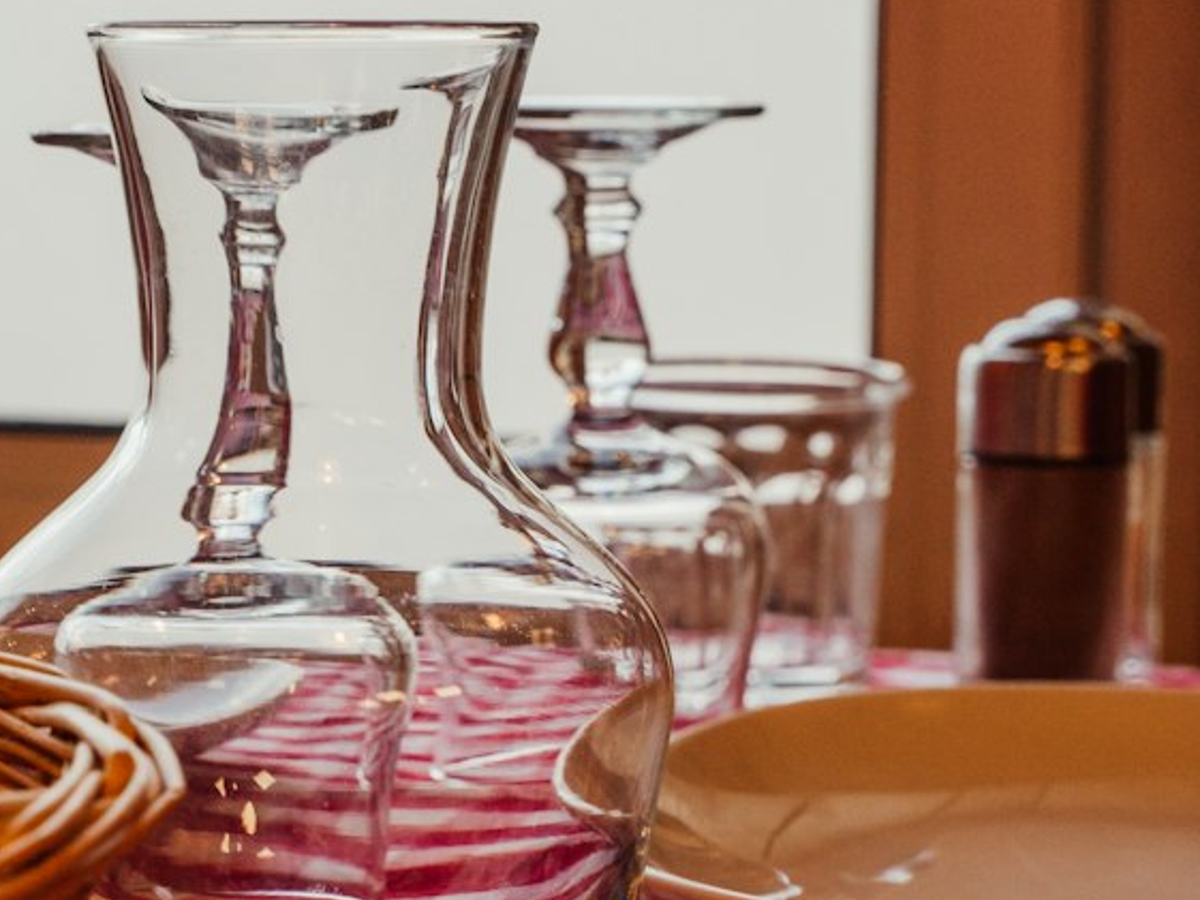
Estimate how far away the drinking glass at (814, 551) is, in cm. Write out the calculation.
Endpoints: (760, 358), (760, 702)
Actual size ≈ 15.2 cm
Size in pixels = 702 − 358 = 344 px
Focal length ≈ 3350 px
Distance from the camera = focal length × actual size / size in pixels = 3350 × 15.2 / 344 = 148.0 cm
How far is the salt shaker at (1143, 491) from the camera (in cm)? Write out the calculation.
Endpoints: (1067, 301), (1155, 677)
Actual size ≈ 16.6 cm
Size in pixels = √((1155 − 1067)² + (677 − 301)²) = 386 px
Distance from the camera = focal length × actual size / size in pixels = 3350 × 16.6 / 386 = 144.1 cm
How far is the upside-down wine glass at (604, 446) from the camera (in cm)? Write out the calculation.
Endpoints: (674, 105), (678, 725)
Actual size ≈ 23.4 cm
Size in pixels = √((678 − 674)² + (725 − 105)²) = 620 px
Distance from the camera = focal length × actual size / size in pixels = 3350 × 23.4 / 620 = 126.4 cm
